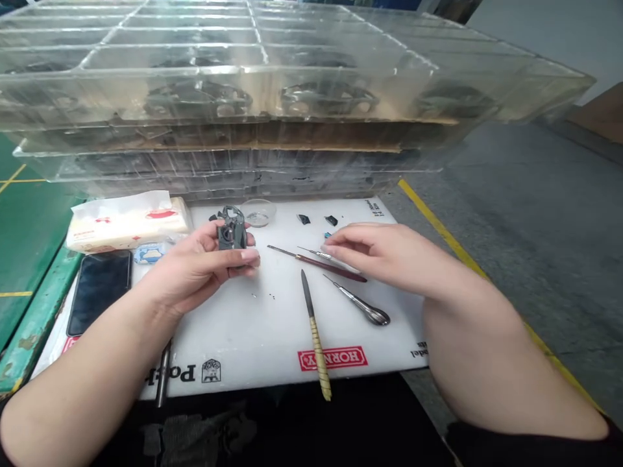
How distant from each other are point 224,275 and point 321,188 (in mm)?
303

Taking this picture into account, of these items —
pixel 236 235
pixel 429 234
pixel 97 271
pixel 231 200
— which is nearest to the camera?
pixel 236 235

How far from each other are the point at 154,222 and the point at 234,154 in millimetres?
185

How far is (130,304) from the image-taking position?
16.0 centimetres

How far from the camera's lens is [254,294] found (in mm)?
307

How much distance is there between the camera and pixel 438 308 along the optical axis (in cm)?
26.4

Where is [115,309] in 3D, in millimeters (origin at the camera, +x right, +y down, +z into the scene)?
(-189, 101, 155)

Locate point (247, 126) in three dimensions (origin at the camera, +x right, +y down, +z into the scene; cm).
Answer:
(-7.2, -16.0, 22.3)

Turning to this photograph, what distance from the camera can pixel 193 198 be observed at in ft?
1.140

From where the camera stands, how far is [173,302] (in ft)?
0.594

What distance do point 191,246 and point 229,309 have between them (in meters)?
0.155

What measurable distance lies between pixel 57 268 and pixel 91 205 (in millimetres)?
171

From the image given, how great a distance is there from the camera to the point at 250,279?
1.048 ft

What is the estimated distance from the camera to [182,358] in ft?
0.744

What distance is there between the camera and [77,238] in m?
0.223

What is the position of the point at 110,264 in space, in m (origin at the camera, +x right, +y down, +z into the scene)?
(-0.320, 0.067, 0.256)

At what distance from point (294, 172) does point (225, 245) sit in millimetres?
185

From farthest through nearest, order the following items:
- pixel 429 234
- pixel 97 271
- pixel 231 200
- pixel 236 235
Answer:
1. pixel 429 234
2. pixel 231 200
3. pixel 97 271
4. pixel 236 235

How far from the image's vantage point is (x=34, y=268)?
0.787 ft

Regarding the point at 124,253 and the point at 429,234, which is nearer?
the point at 124,253

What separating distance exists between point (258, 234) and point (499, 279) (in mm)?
1733

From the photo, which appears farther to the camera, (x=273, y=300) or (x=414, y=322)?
(x=414, y=322)

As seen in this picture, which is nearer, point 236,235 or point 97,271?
point 236,235
